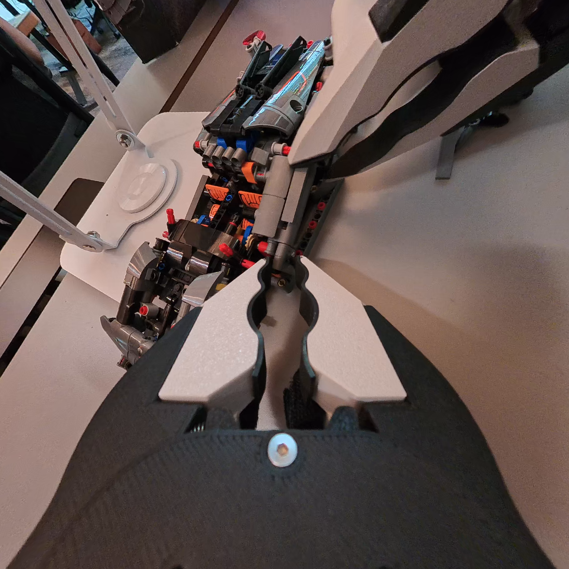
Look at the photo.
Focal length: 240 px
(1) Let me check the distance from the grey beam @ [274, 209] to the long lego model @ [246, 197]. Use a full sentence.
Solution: From the grey beam @ [274, 209] to the long lego model @ [246, 197] it is 1.4 inches.
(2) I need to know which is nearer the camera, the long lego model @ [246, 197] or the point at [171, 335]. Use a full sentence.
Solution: Between the long lego model @ [246, 197] and the point at [171, 335], the one that comes first in depth is the point at [171, 335].
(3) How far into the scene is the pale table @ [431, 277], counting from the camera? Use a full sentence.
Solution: The pale table @ [431, 277] has a depth from the camera of 5.6 inches.
